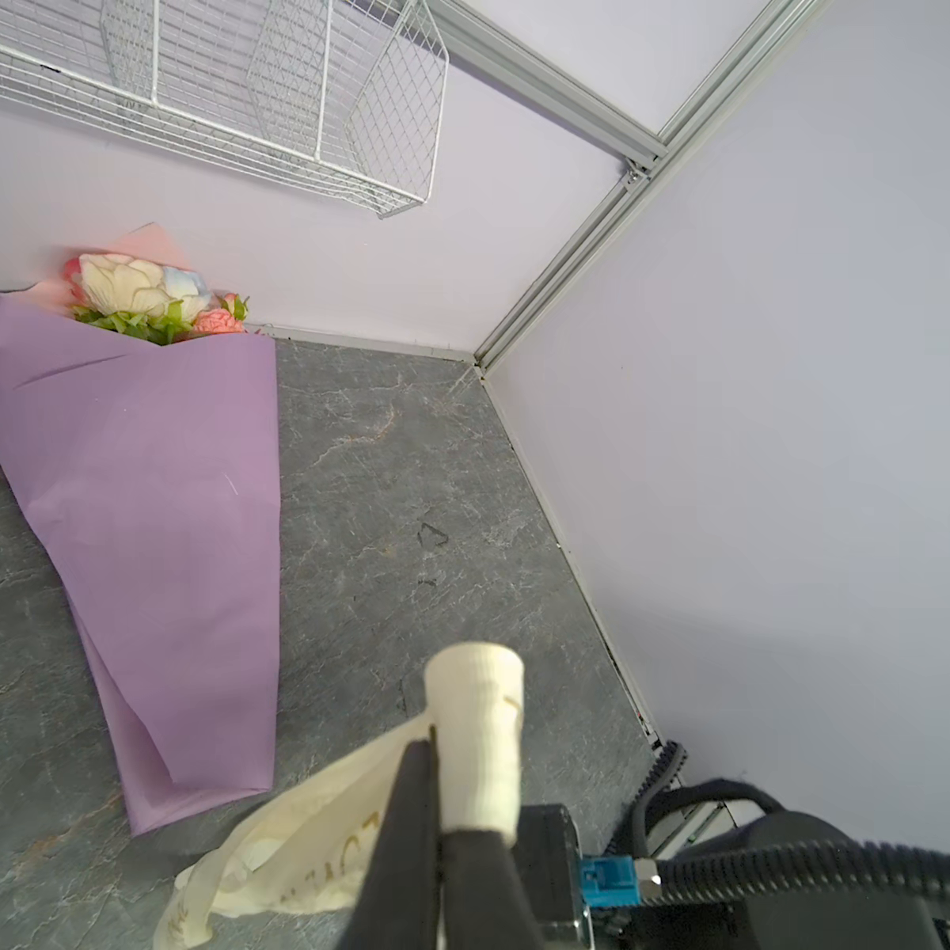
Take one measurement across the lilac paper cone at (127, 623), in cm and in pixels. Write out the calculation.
Physical size ≈ 38.1 cm
Endpoints: (127, 337), (127, 811)
Size in pixels = 811 − 337 = 474 px
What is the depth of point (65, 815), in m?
0.366
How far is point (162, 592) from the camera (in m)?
0.445
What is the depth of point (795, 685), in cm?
67.2
